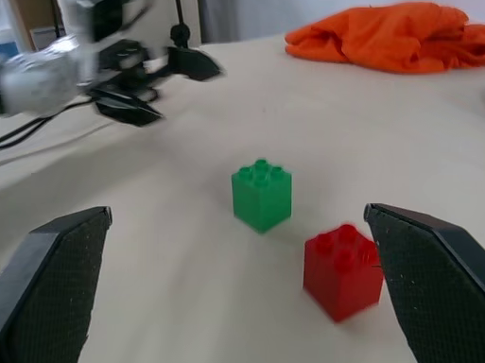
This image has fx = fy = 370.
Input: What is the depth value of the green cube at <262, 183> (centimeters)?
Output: 26 centimeters
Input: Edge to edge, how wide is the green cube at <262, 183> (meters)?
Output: 0.04 meters
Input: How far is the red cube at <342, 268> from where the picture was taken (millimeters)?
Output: 186 millimeters
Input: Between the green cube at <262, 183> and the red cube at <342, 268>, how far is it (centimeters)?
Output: 9 centimeters
